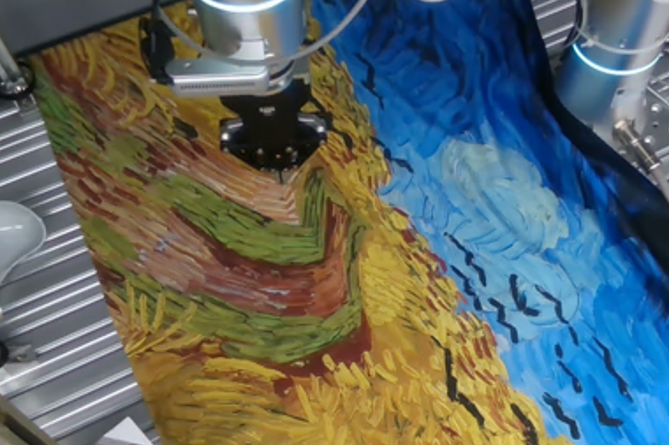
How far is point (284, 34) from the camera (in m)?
0.723
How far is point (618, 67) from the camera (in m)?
1.072
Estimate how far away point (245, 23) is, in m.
0.698
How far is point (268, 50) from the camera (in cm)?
72.8
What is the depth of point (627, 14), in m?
0.994
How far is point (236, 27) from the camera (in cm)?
69.9
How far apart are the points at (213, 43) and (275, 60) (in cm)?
5.6
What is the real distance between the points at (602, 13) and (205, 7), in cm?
52.9
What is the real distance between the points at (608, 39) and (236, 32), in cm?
53.1
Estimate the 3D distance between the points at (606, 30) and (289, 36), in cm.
47.4
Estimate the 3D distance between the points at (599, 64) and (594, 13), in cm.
7.6
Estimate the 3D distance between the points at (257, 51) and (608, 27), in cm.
49.8
